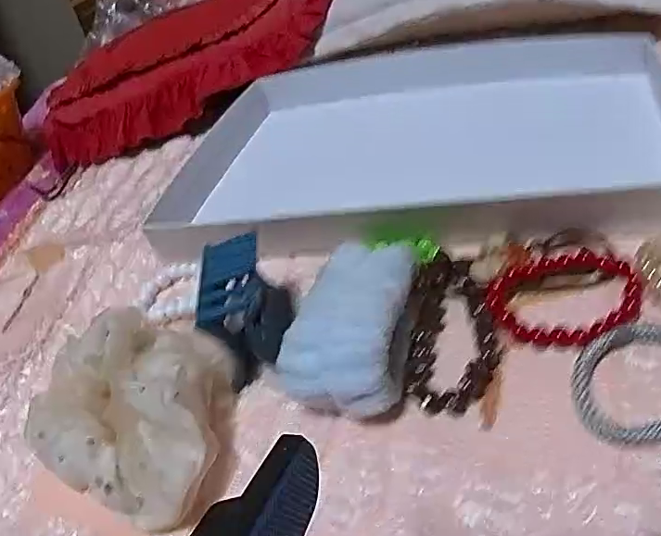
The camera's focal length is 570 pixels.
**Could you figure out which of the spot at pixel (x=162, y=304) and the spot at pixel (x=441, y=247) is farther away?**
The spot at pixel (x=162, y=304).

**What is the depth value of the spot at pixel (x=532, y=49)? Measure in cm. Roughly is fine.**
40 centimetres.

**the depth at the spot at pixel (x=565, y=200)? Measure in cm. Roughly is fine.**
25 centimetres.

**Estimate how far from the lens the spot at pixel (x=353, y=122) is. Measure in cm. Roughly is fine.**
44 centimetres.

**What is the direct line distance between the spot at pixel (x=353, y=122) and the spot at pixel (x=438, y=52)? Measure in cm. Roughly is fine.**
9 centimetres.

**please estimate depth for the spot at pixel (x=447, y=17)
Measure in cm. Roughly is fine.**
48 centimetres.

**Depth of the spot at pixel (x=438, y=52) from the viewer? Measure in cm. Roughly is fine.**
43 centimetres.

